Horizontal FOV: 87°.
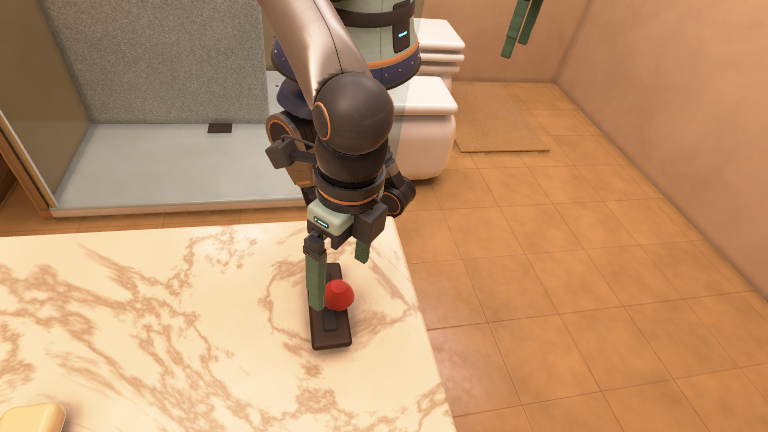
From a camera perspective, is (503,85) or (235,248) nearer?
(235,248)

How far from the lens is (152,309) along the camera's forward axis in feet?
1.703

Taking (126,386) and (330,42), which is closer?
(330,42)

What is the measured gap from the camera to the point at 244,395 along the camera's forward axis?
460mm

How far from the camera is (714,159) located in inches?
82.15

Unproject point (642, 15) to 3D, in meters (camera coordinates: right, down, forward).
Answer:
(1.551, -1.203, 2.456)

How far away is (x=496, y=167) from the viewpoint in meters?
2.374

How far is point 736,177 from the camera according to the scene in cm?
198.9

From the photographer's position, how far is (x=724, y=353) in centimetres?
165.9

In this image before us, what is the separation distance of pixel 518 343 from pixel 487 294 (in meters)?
0.232

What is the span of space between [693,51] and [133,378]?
2.773 metres

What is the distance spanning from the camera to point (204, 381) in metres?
0.465

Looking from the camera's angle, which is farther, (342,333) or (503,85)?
(503,85)

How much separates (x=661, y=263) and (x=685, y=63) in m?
1.115

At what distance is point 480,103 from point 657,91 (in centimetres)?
103.5

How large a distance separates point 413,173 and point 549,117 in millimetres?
1385

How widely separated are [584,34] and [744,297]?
198.7 cm

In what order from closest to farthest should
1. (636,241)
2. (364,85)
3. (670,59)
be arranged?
(364,85) → (636,241) → (670,59)

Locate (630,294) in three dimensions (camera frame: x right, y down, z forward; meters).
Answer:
(1.095, 0.349, 1.819)

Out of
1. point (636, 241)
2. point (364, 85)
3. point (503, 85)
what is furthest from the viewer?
point (503, 85)

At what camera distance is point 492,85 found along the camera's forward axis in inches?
121.22

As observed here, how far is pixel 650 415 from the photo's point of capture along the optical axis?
1.437 metres

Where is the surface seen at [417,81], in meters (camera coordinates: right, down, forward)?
(0.161, -0.647, 1.970)
